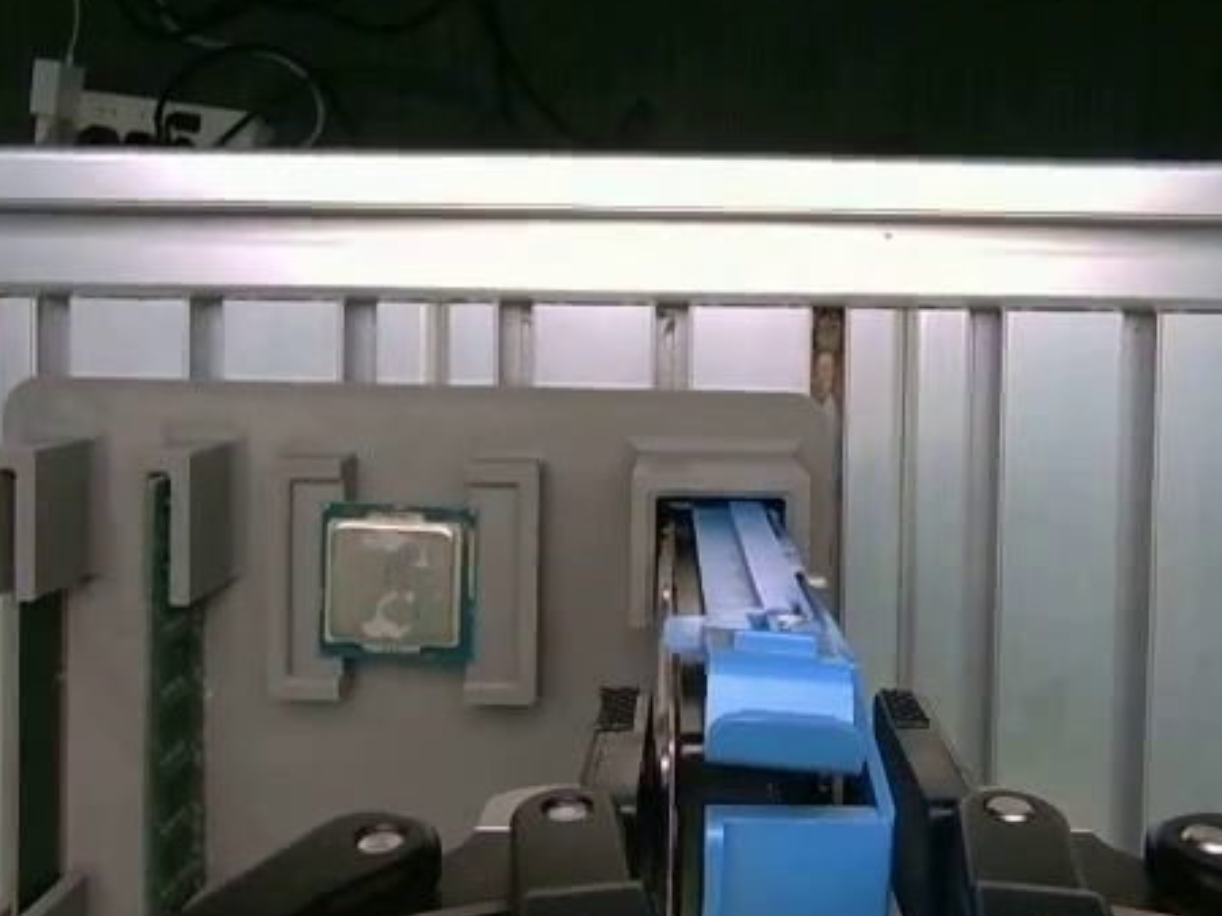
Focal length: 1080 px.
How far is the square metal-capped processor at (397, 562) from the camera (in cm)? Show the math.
Real size: about 3.6 cm
Edge pixels: (392, 657), (400, 508)
Apparent size = sqrt((400 - 392)^2 + (657 - 508)^2) = 149 px
Depth = focal length * real size / apparent size = 1080 * 3.6 / 149 = 26.1 cm
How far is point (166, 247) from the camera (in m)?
0.272
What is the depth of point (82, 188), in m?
0.270
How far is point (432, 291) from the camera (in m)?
0.272
